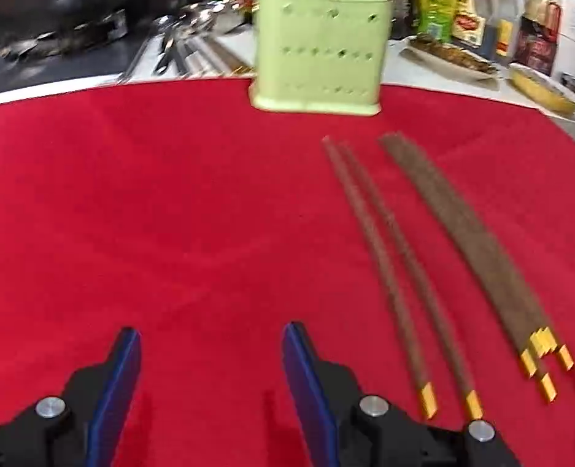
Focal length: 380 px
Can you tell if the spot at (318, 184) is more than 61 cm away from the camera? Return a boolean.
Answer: False
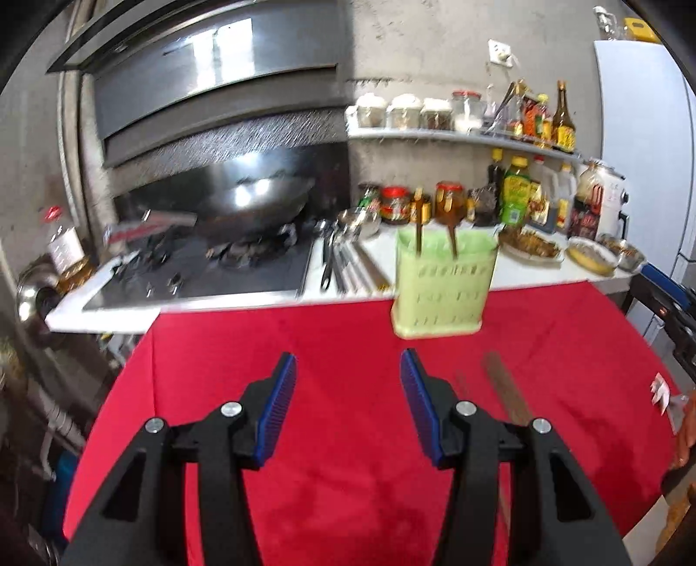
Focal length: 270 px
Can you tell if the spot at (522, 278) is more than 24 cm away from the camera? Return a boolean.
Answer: True
